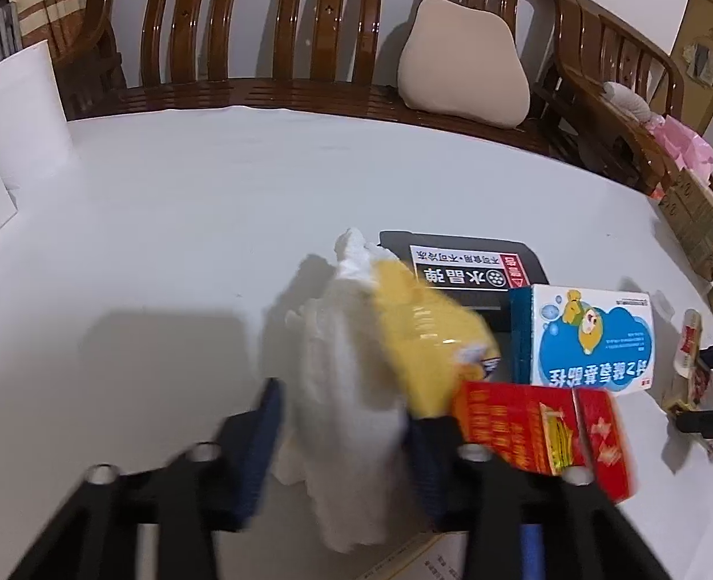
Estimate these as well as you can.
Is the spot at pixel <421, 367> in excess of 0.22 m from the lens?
no
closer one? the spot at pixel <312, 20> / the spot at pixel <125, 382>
spot at pixel <125, 382>
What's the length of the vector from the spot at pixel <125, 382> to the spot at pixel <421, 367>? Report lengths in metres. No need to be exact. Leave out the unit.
0.14
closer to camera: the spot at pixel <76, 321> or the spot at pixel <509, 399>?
spot at pixel <509, 399>
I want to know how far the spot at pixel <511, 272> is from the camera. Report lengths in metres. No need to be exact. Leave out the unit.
0.18
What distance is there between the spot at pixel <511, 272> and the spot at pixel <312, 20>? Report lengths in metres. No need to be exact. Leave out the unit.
1.08
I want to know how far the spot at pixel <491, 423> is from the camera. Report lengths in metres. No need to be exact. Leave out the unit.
0.11
